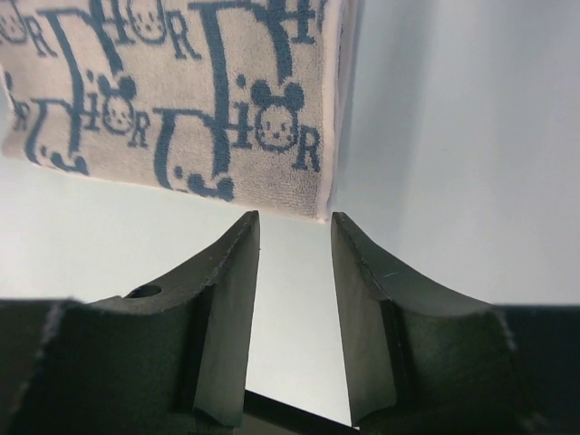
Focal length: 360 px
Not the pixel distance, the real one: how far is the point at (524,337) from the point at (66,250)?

37.3 cm

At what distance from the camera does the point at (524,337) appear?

3.3 cm

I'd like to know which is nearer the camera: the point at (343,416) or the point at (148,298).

the point at (148,298)

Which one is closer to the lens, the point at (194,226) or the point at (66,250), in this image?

the point at (194,226)

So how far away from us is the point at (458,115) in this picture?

19.1 cm

